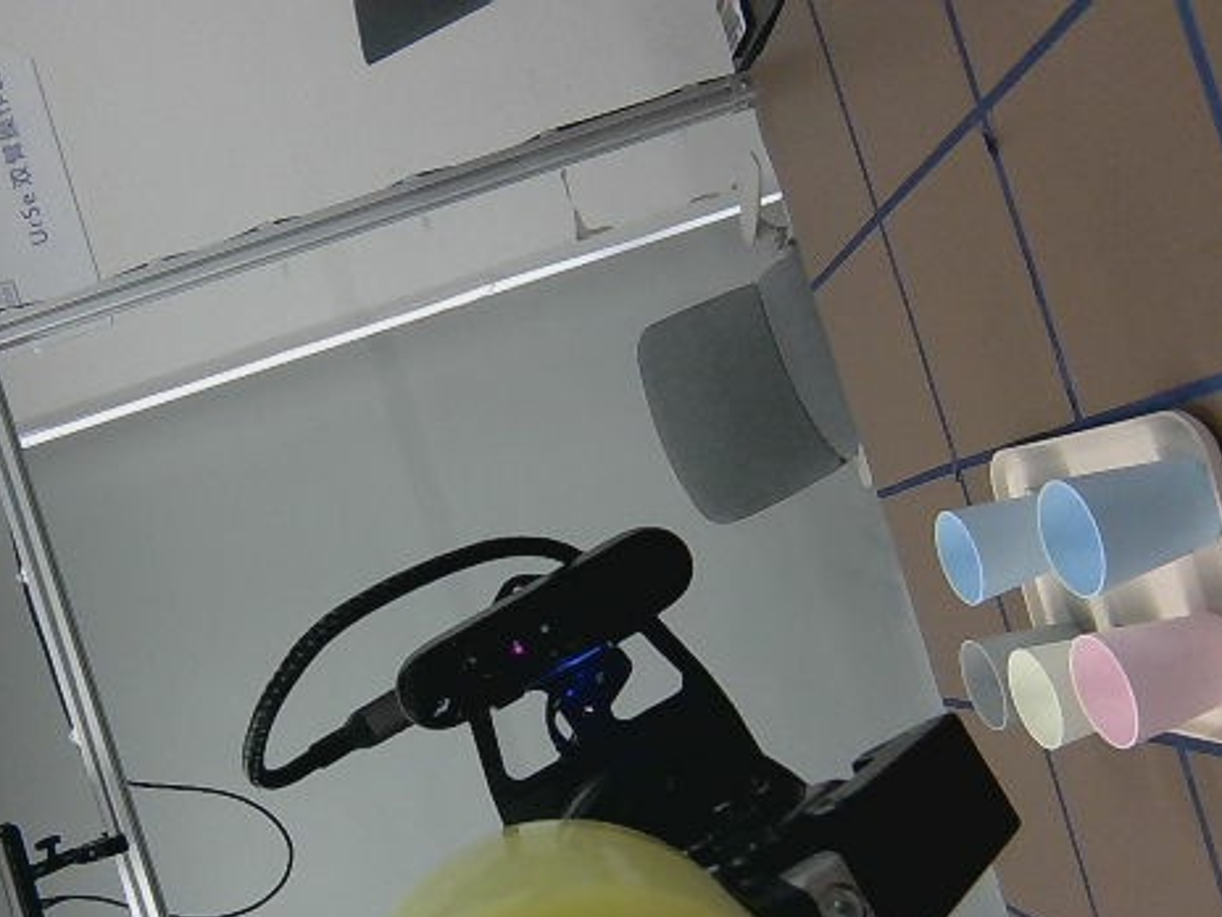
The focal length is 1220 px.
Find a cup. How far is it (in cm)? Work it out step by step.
Position in the image: (1160, 673)
Opposite edges: (1143, 624), (1185, 721)
Span in the image = sqrt((1185 - 1143)**2 + (721 - 624)**2) = 106 px
Physical span ~ 6.4 cm
Distance = focal length * physical span / span in the image = 1220 * 6.4 / 106 = 73.7 cm
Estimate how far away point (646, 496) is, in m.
2.594
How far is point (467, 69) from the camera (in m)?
2.597
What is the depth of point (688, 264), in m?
2.559
